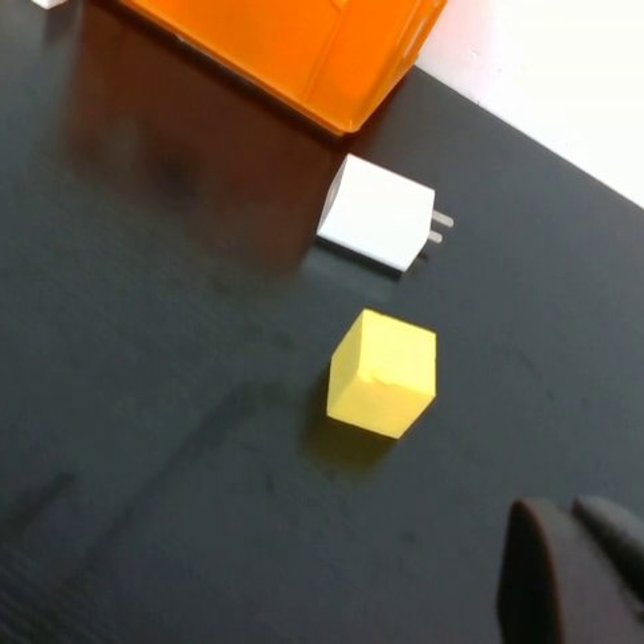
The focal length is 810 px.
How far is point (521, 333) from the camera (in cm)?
44.3
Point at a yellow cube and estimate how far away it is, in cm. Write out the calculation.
Position in the image: (381, 372)
Edge pixels: (365, 430), (402, 321)
Span in pixels = √((402 - 365)² + (430 - 321)²) = 115 px
Actual span ≈ 5.1 cm
Distance = focal length × actual span / span in pixels = 810 × 5.1 / 115 = 35.9 cm
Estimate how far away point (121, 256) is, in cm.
37.7
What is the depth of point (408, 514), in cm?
34.4
